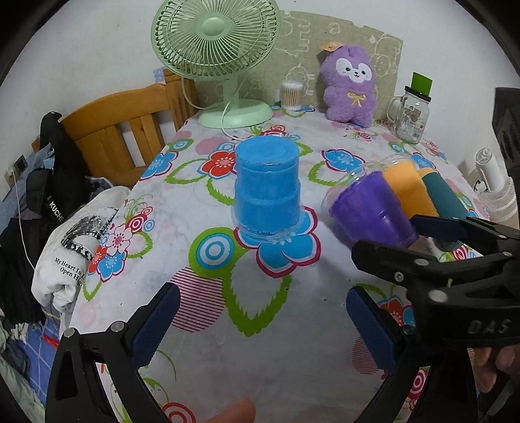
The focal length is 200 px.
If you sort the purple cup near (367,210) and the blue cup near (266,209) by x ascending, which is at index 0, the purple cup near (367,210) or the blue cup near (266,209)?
The blue cup.
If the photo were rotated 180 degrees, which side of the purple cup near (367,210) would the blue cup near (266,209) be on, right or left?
Right.
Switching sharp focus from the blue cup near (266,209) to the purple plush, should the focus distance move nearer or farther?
Farther.
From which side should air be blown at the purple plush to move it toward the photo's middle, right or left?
Right.
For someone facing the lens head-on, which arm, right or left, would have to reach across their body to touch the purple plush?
Right.
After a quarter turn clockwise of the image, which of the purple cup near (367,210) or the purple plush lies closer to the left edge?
The purple cup.
